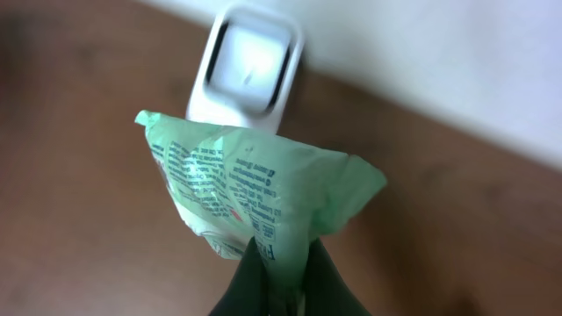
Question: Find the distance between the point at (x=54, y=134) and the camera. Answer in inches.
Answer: 11.8 inches

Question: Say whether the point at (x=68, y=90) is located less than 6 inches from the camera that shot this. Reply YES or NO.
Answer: NO

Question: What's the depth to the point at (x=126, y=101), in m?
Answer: 0.324 metres

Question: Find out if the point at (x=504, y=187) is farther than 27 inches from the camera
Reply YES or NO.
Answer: NO

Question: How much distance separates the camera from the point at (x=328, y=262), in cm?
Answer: 7.5 centimetres

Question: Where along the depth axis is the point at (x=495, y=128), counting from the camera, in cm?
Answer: 38.7 centimetres

